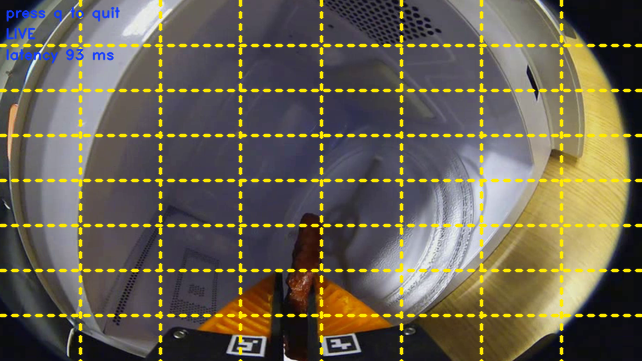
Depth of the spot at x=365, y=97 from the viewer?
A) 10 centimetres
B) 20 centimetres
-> B)
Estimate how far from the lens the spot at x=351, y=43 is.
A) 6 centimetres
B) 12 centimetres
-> B)
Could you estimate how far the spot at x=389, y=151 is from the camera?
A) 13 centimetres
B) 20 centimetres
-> B)
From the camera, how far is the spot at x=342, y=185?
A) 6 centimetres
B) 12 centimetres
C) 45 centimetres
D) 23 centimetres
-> D)
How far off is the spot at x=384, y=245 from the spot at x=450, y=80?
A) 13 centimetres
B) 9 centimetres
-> A)
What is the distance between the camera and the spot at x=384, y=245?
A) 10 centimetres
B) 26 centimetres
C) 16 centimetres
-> C)
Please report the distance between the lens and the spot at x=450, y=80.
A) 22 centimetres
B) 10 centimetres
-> B)
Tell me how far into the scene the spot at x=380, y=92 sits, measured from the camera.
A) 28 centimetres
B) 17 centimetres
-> B)
